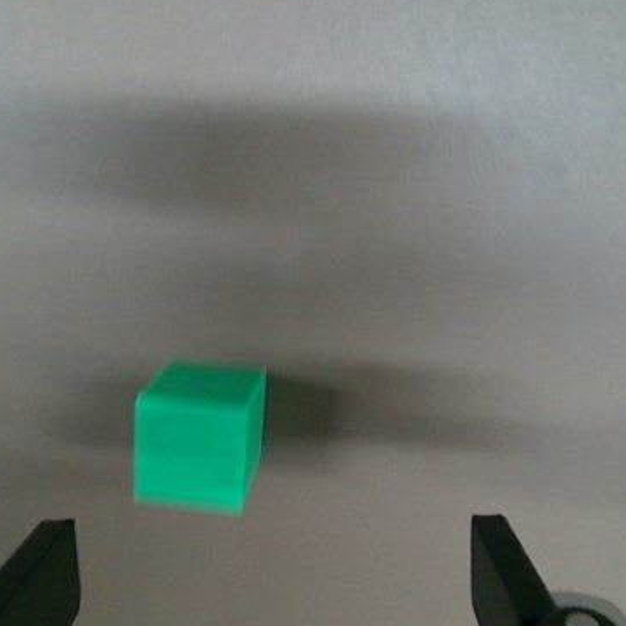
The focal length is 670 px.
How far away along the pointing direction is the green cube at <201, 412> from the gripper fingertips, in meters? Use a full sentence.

In the pointing direction, the distance still to close between the jaws and the green cube at <201, 412> is 0.041 meters.

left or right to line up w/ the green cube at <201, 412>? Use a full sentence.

To reach the green cube at <201, 412>, the hand has to go left.

